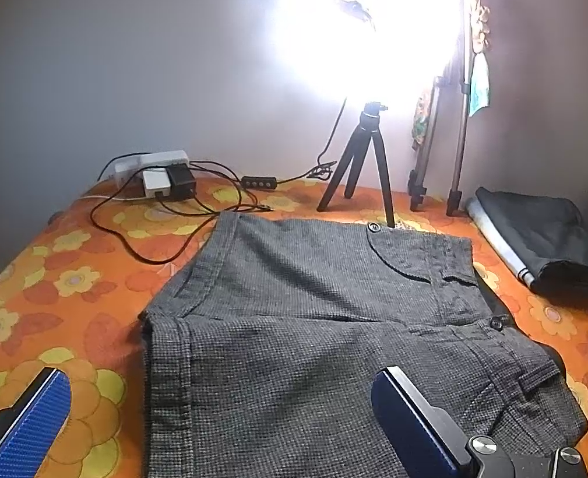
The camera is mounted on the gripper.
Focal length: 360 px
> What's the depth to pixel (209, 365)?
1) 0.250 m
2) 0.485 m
1) 0.250 m
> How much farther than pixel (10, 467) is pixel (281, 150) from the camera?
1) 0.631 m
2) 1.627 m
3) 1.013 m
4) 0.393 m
1) 0.631 m
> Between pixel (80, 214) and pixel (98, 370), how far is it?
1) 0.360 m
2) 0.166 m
1) 0.360 m
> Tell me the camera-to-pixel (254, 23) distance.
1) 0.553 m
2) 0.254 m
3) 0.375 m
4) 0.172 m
1) 0.553 m
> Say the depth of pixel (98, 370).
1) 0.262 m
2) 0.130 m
1) 0.262 m
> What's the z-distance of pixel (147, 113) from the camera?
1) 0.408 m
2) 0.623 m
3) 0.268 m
2) 0.623 m
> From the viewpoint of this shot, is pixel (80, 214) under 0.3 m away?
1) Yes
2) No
2) No
